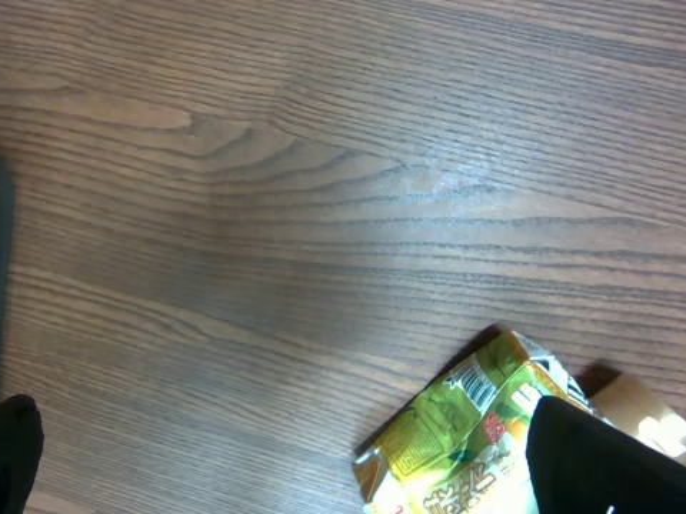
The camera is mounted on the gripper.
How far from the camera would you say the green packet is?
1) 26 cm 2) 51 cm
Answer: 1
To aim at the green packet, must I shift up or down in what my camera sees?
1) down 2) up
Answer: 1
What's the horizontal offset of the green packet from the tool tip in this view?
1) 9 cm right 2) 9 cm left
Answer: 1
